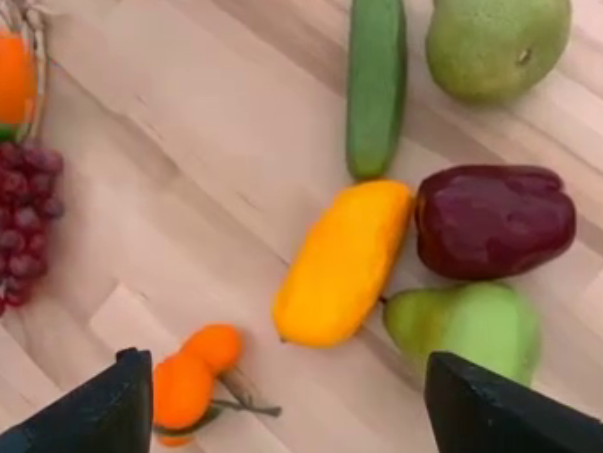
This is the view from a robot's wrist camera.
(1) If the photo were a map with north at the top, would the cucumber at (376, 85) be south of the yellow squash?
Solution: no
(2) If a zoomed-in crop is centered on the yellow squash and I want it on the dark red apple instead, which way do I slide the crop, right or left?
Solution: right
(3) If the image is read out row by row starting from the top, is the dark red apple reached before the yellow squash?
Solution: yes
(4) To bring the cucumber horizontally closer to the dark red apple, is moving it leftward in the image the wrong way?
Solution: yes
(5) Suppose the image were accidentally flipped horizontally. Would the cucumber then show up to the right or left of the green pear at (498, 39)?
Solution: right
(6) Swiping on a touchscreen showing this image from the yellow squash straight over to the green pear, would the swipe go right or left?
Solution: right
